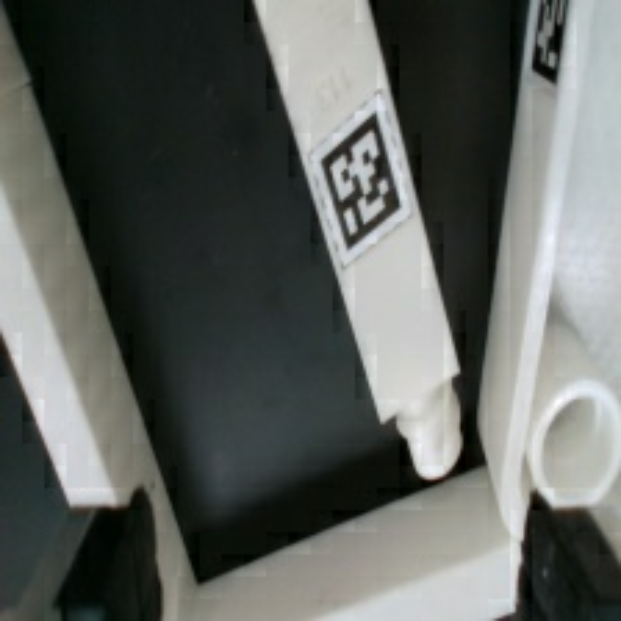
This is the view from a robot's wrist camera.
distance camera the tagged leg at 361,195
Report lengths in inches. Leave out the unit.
5.6

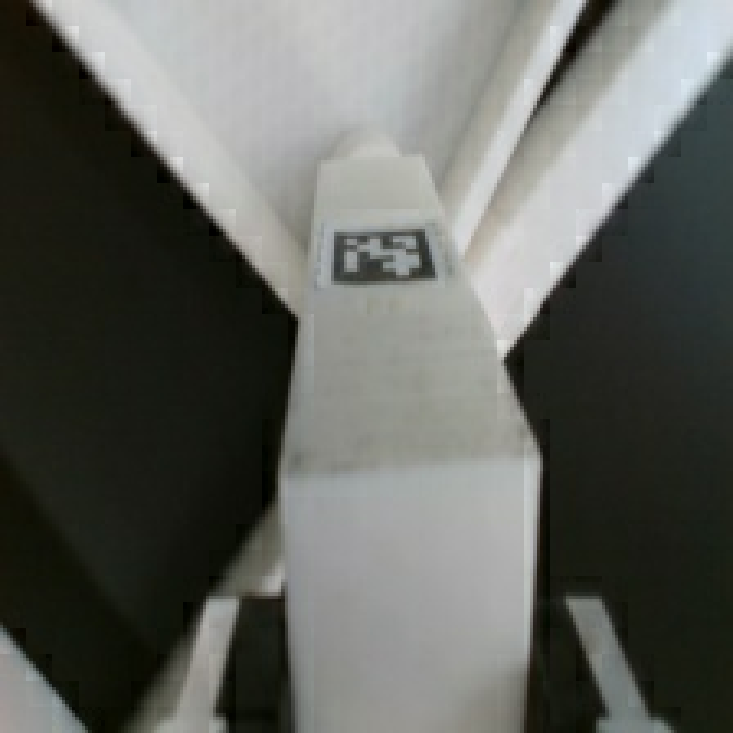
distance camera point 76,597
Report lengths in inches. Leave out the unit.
8.2

